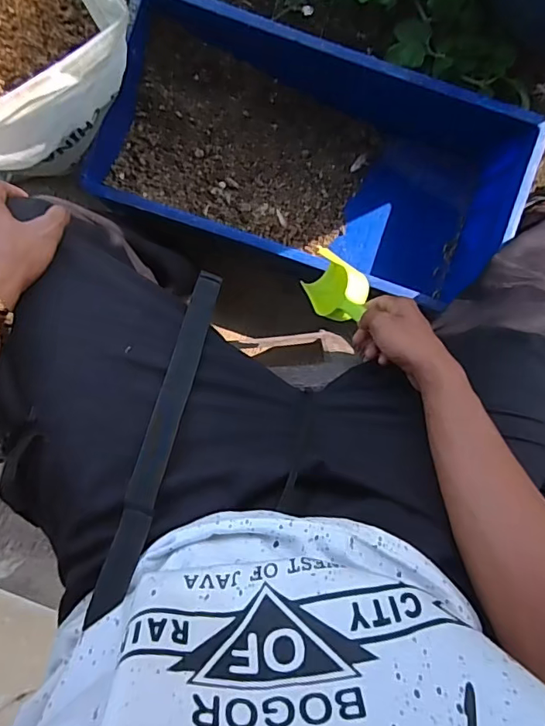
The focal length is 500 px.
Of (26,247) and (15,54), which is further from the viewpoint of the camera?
(15,54)

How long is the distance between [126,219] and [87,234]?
1.115ft

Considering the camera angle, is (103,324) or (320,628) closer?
(320,628)

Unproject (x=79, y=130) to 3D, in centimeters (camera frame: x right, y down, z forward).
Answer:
(-24.7, -29.9, 62.5)

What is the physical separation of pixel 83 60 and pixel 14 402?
1.100ft

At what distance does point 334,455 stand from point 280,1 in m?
0.87

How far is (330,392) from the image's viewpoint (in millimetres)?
498

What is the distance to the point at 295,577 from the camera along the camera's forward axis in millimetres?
302

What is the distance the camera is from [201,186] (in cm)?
87.4

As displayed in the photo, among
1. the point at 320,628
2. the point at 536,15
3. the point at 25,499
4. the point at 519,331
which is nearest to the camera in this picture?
the point at 320,628

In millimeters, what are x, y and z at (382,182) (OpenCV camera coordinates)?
(208, -345, 937)

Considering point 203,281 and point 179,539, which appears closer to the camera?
point 179,539

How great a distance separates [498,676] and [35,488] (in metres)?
0.35

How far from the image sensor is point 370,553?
366 millimetres

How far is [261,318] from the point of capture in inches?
37.43

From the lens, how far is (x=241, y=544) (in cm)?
36.1

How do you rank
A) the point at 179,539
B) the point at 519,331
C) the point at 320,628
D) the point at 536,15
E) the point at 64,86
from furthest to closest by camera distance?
the point at 536,15, the point at 519,331, the point at 64,86, the point at 179,539, the point at 320,628

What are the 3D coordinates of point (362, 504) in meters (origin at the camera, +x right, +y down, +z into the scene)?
(0.074, 0.116, 0.410)

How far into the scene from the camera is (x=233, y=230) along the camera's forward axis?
29.40 inches

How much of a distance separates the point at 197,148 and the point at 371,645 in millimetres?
827

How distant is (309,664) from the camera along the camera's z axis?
26.4 centimetres

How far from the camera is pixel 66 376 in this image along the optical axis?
0.41m

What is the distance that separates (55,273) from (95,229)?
0.11 meters
